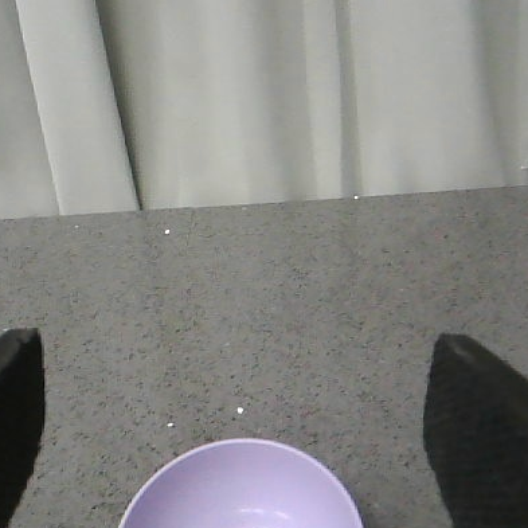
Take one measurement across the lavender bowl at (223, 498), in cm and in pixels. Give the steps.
Physical size ≈ 12.2 cm
Endpoints: (133, 498), (351, 498)
Size in pixels = 351 - 133 = 218 px
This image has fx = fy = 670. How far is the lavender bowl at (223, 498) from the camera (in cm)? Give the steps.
Distance = focal length × physical size / size in pixels = 670 × 12.2 / 218 = 37.5 cm
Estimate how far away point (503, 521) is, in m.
0.09
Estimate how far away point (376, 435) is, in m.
0.47
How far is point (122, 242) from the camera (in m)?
0.73
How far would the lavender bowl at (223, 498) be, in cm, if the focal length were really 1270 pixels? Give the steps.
Distance = focal length × physical size / size in pixels = 1270 × 12.2 / 218 = 71.1 cm
